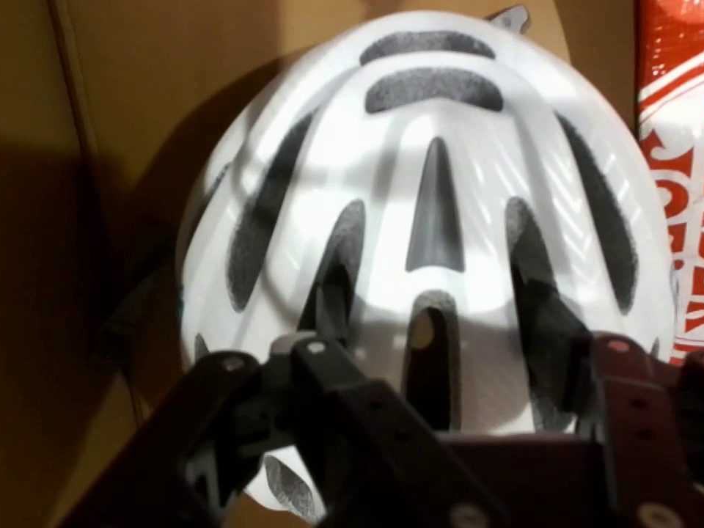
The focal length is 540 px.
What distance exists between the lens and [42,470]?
0.227 metres

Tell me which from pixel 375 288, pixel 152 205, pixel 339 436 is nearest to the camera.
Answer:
pixel 339 436

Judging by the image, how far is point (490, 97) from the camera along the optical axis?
6.50 inches

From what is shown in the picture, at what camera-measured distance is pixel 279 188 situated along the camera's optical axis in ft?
0.552

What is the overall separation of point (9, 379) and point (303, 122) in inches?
5.84

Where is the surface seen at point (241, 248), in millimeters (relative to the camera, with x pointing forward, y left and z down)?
(171, 35, -5)

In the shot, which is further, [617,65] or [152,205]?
[152,205]

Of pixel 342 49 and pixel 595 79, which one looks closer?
pixel 342 49

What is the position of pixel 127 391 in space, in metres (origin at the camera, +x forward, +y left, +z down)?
(0.327, 0.138, 0.079)

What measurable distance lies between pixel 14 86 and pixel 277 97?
11.5 cm

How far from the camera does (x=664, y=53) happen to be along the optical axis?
227 mm

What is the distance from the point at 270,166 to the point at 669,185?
0.610 ft

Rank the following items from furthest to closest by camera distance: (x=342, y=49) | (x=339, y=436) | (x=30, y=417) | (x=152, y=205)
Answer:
(x=152, y=205) → (x=30, y=417) → (x=342, y=49) → (x=339, y=436)

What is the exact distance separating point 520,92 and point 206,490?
13.9 centimetres

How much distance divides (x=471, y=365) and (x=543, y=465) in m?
0.063

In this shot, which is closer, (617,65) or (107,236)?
(617,65)

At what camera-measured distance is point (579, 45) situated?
248 mm

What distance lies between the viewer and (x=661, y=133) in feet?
0.784

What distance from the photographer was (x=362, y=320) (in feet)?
0.502

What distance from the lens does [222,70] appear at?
24.7 cm

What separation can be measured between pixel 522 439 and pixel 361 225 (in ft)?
0.263

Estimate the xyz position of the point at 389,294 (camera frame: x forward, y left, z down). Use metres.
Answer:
(0.154, -0.011, 0.009)

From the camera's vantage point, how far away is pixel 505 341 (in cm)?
15.5
